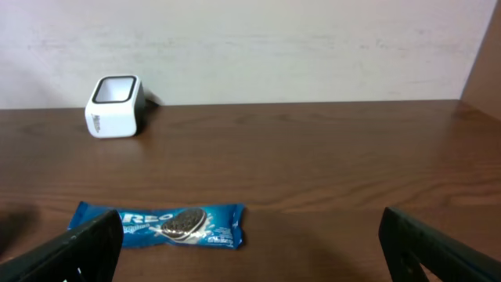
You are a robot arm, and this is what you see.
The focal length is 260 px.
Input: How far should you strafe to line up with the Oreo pack? Answer in a sentence.
Output: The lateral move that lines the hand up with the Oreo pack is 4.9 centimetres left.
